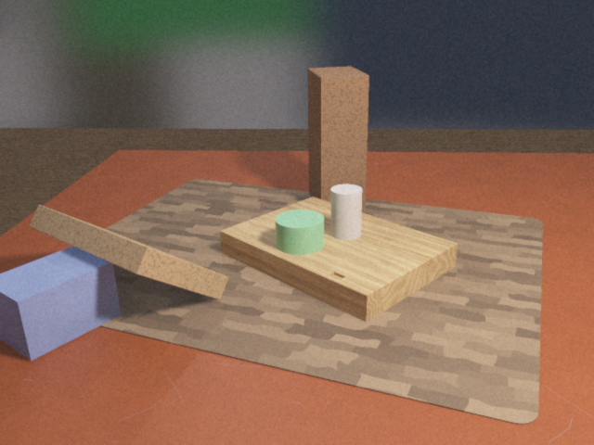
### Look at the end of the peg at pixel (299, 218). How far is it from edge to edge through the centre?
5.2 cm

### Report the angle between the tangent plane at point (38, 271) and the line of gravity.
90°

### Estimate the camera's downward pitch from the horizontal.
23°

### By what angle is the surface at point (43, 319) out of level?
90°

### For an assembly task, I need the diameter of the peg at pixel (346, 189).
3.4 cm

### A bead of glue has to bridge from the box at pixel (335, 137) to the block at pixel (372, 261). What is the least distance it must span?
1.3 cm

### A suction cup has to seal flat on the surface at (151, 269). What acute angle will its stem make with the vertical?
90°

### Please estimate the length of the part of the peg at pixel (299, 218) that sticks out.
3.1 cm

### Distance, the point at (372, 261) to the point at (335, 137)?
22.1 cm

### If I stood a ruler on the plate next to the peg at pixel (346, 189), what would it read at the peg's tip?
5.4 cm

